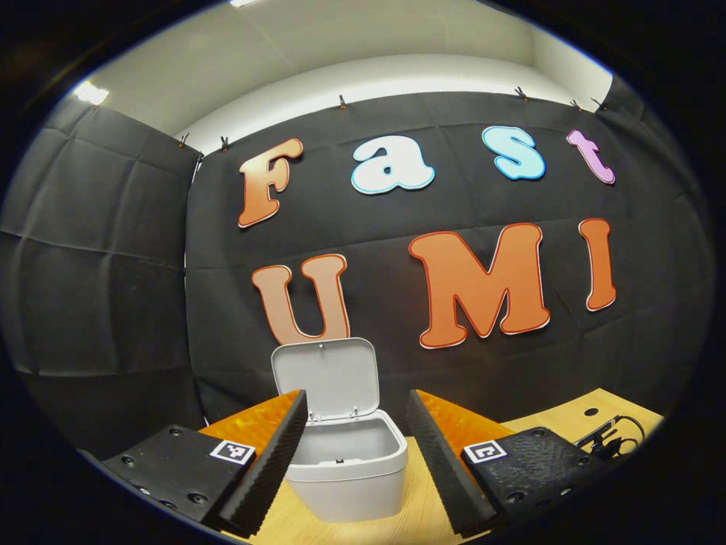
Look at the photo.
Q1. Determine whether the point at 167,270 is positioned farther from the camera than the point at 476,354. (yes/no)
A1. yes

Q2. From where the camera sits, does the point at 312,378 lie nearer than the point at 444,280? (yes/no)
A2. yes

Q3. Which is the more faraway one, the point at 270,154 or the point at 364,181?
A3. point at 270,154

